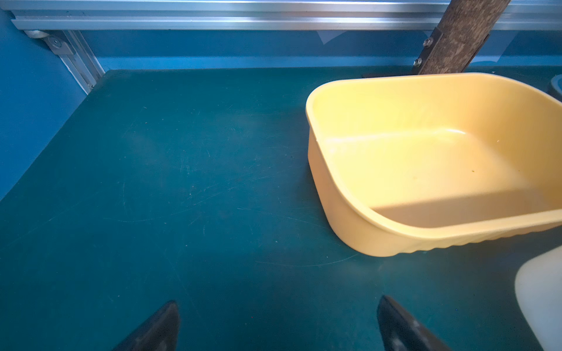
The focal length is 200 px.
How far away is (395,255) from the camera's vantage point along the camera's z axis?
0.166m

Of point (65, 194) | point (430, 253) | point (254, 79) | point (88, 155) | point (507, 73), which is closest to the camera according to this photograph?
point (430, 253)

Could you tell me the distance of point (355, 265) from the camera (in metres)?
0.161

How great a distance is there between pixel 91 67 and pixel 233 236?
38.7 cm

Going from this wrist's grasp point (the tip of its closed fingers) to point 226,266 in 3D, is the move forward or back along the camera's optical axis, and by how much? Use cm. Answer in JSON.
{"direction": "forward", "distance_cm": 6.5}

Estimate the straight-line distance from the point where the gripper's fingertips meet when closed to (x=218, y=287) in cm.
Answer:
7.3

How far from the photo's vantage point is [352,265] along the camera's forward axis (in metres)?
0.161

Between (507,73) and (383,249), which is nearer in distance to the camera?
(383,249)

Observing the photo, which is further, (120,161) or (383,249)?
(120,161)

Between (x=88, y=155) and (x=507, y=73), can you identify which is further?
(x=507, y=73)

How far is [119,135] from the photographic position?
244mm

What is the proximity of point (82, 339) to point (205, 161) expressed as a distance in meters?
0.162

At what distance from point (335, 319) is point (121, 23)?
1.341ft

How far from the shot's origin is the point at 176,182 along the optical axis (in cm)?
20.5

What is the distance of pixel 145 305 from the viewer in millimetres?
143

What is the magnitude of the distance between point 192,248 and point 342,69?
0.369 meters

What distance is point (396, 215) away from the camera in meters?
0.183

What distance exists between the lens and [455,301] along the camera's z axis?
0.147 meters

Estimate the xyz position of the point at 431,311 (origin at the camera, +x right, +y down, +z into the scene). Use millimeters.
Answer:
(112, 80, 143)

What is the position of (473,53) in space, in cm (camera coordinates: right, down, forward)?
(22.2, -14.7, 22.4)

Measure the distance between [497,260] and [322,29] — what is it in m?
0.321

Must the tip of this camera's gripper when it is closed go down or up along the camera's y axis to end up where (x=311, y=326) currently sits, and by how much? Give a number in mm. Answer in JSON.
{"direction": "down", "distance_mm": 36}

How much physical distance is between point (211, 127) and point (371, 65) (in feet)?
1.038

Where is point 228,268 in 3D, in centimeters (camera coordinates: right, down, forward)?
(-3.9, 5.7, 15.8)

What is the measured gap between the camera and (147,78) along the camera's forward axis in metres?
0.323

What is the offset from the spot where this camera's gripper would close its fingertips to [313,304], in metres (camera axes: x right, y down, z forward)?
(0.028, 0.026, 0.052)

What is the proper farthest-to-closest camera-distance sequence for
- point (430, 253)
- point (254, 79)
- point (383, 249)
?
1. point (254, 79)
2. point (430, 253)
3. point (383, 249)
